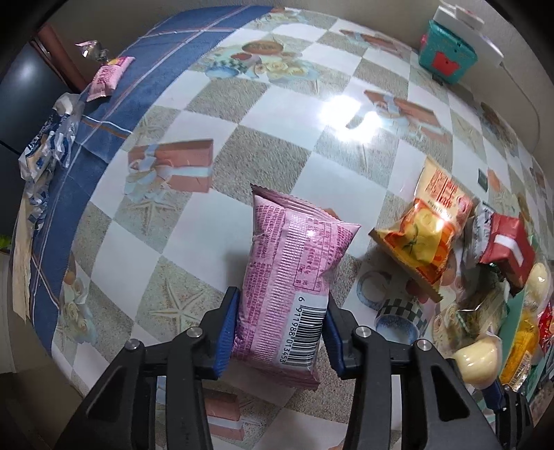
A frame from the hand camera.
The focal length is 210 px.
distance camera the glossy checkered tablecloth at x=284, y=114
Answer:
16.1 cm
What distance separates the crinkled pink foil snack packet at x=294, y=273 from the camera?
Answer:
9.0 cm
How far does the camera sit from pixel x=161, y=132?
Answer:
16.2 cm
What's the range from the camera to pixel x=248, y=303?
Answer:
9.1 cm
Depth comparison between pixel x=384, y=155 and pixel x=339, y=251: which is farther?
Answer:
pixel x=384, y=155
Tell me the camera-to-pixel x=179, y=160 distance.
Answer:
15.6 cm
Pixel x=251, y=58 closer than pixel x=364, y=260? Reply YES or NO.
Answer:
NO
